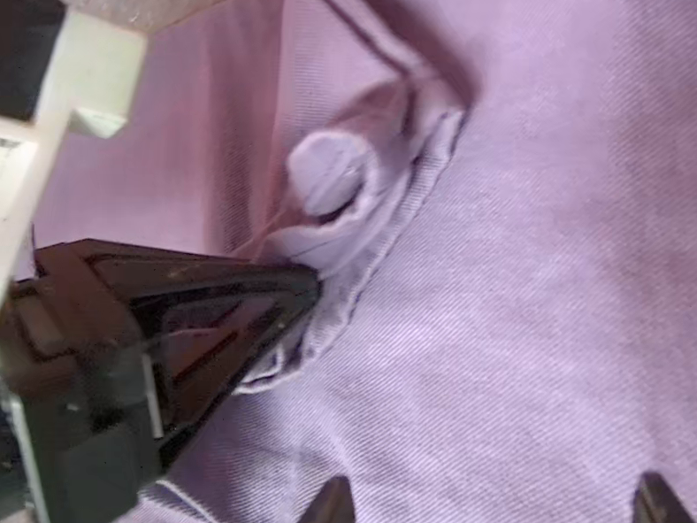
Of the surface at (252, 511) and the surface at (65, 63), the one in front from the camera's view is the surface at (65, 63).
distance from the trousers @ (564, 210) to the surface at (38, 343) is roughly 13.9 cm
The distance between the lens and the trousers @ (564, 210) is 15.7 cm.
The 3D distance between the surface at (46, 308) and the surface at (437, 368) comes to 11.1 cm.
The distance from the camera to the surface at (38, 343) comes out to 17.6 cm.
